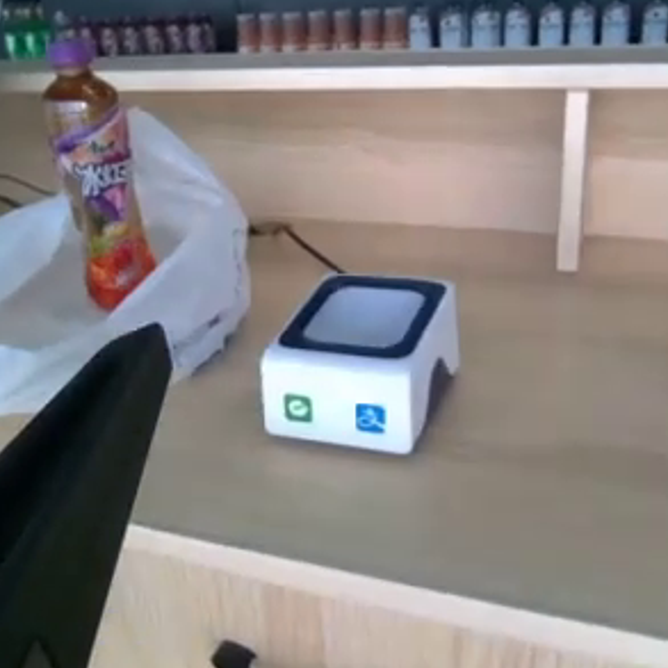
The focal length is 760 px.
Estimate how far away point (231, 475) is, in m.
0.430
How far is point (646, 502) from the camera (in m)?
0.391
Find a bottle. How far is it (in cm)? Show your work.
Position in the image: (83, 112)
Endpoints: (62, 179), (130, 166)
Span in pixels = sqrt((130 - 62)**2 + (179 - 166)**2) = 69 px
Real span ~ 5.2 cm
Depth = focal length * real span / span in pixels = 760 * 5.2 / 69 = 57.3 cm
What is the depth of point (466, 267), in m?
0.685
